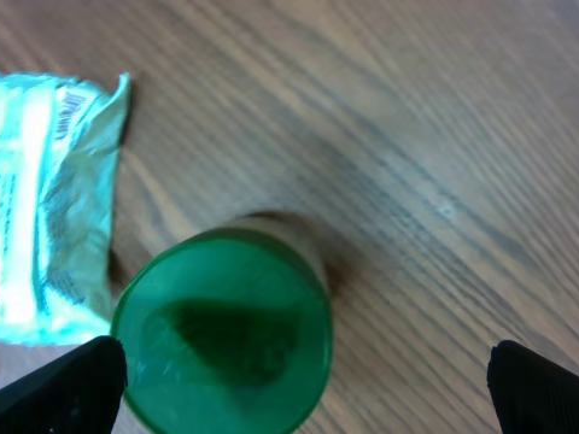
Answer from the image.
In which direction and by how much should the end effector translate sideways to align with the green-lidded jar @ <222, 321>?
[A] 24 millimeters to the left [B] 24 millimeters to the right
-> A
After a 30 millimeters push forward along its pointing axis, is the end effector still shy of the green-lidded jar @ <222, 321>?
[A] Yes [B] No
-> B
